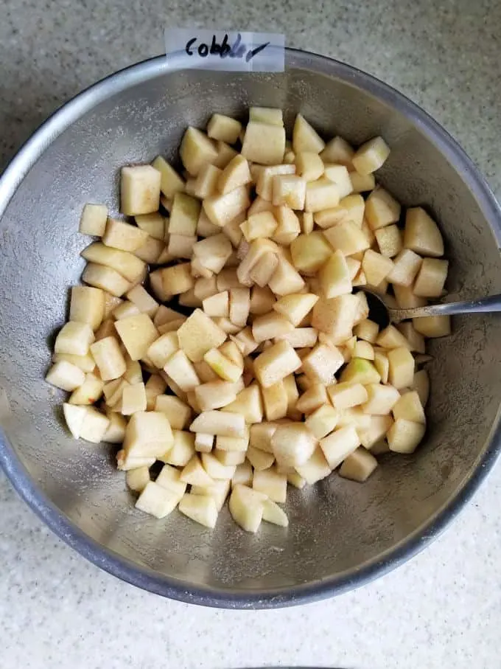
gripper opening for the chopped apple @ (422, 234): 0.02m.
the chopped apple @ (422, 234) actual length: 0.03m.
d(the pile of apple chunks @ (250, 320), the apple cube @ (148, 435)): 0.09m.
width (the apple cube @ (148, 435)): 0.03m.
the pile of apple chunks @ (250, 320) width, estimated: 0.24m.
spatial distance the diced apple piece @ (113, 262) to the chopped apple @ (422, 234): 0.18m.
